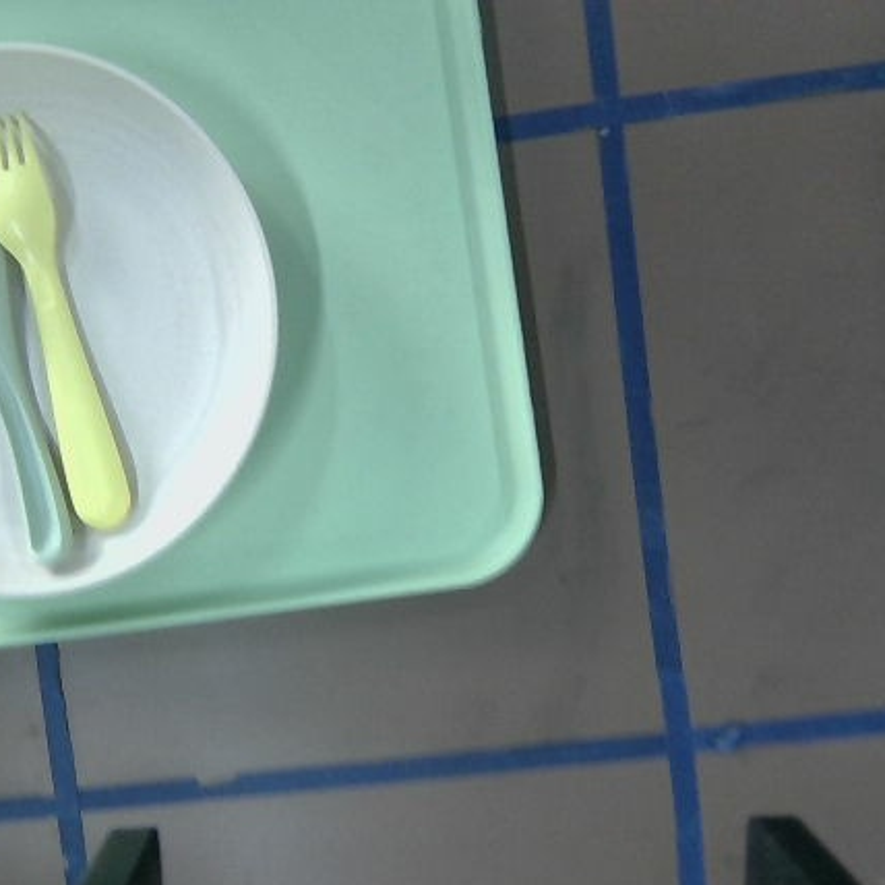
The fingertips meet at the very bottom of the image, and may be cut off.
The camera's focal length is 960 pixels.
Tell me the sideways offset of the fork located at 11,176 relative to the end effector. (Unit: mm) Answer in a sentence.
The lateral offset of the fork located at 11,176 from the gripper fingertips is 150 mm left.
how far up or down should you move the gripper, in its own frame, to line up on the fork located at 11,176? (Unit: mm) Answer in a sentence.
In the end effector's frame, the vertical correction needed to align with the fork located at 11,176 is 157 mm up.
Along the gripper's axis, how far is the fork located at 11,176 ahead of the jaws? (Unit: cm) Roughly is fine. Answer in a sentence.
Along the tool axis, the fork located at 11,176 sits beyond the tool tip by 21 cm.
